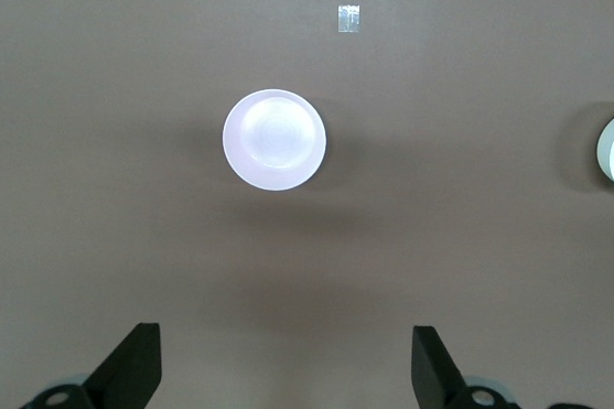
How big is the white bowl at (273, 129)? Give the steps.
Actual size ≈ 12.6 cm
Edges: (223, 140), (325, 140)
Apparent size = 325 - 223 = 102 px
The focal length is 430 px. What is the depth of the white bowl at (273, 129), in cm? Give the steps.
Depth = focal length × actual size / apparent size = 430 × 12.6 / 102 = 53.1 cm
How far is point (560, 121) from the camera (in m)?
0.53
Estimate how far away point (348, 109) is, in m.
0.53
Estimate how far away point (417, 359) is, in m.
0.14
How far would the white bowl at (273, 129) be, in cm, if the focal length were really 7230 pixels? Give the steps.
Depth = focal length × actual size / apparent size = 7230 × 12.6 / 102 = 893.1 cm
